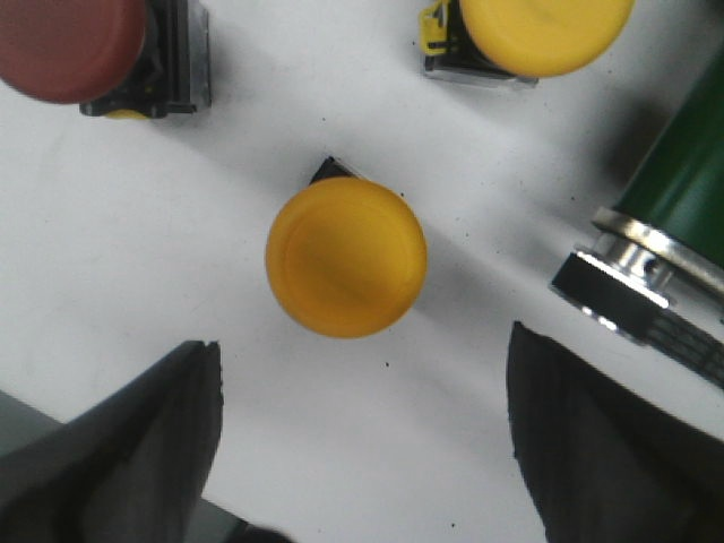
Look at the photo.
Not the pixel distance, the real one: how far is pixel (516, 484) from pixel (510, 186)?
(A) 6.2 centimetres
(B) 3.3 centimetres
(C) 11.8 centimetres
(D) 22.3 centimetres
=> C
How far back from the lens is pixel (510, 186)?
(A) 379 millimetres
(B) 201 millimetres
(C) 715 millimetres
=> B
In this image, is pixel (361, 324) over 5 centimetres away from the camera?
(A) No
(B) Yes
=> B
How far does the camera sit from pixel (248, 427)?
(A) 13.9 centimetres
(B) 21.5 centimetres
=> B
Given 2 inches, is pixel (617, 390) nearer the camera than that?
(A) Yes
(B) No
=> B
